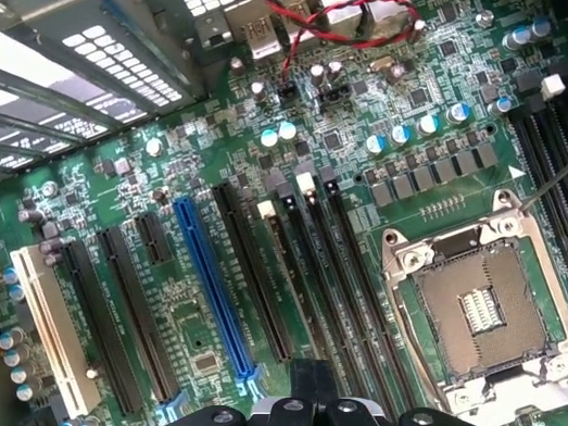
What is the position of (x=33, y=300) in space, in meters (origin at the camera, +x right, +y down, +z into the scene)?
(-0.120, 0.042, 0.201)

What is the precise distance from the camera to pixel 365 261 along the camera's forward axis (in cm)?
20.9

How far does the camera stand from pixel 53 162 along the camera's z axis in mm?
215

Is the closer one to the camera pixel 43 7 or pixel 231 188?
pixel 43 7

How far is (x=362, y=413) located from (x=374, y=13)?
152 mm

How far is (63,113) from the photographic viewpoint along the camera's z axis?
0.168 meters

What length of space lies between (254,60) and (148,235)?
0.096m

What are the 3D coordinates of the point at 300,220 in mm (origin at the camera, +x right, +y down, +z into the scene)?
(8, 3, 204)

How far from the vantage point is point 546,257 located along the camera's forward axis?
0.203 metres

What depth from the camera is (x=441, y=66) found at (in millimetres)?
205

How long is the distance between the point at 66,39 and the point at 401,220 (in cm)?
15.7

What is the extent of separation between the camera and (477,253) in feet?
0.669

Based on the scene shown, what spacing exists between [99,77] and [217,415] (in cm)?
11.6

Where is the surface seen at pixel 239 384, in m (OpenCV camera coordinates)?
(-0.021, 0.080, 0.199)

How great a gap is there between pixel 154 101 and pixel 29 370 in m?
0.149

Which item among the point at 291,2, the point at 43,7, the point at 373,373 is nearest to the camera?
the point at 43,7

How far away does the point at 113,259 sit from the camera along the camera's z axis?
204 millimetres

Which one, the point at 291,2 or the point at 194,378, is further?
the point at 194,378

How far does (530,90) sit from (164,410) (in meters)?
0.227

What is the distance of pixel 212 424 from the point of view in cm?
9.0

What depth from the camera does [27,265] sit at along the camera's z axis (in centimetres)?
20.1

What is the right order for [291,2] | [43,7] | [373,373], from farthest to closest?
[373,373], [291,2], [43,7]

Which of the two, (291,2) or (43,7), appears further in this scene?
(291,2)
